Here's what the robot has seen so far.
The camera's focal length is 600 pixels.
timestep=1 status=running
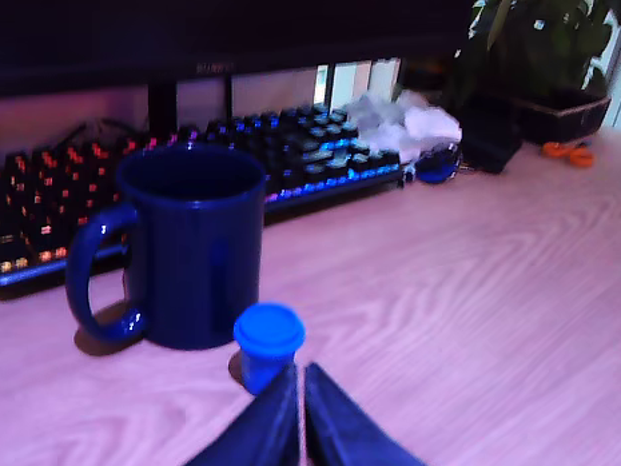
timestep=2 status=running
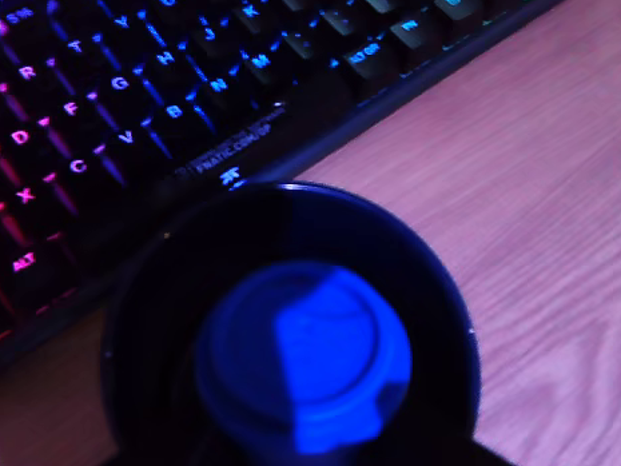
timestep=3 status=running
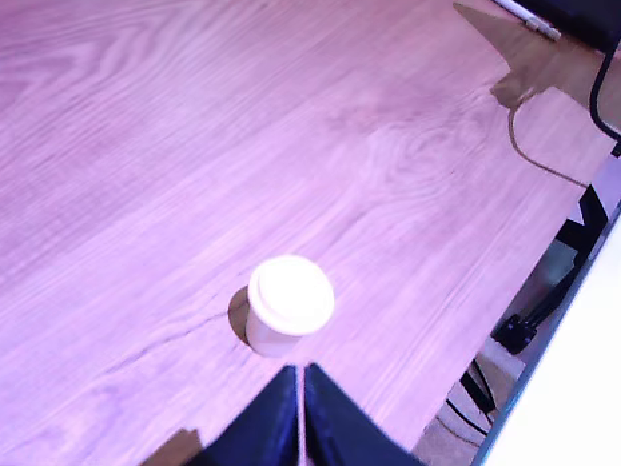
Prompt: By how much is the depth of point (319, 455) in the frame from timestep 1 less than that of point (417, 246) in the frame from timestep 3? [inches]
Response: 9.9

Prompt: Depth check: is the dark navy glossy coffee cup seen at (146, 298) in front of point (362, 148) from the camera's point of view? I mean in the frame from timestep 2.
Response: yes

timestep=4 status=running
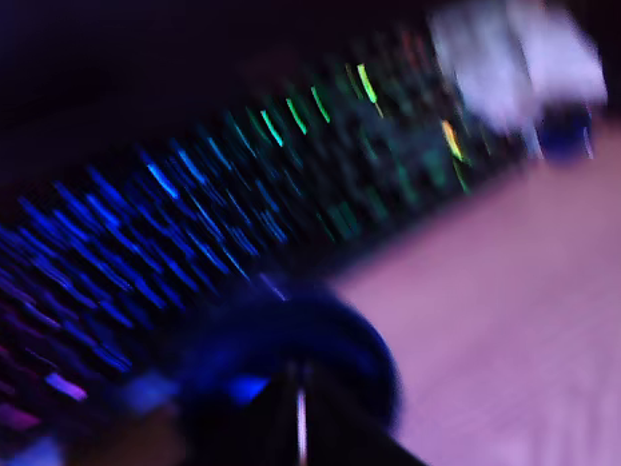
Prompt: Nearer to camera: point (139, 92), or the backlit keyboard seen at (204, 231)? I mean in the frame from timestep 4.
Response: point (139, 92)

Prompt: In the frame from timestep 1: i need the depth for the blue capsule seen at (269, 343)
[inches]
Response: 11.6

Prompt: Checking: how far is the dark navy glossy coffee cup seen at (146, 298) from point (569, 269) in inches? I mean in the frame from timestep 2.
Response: 7.3

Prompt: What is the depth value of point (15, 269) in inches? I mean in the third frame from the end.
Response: 7.2

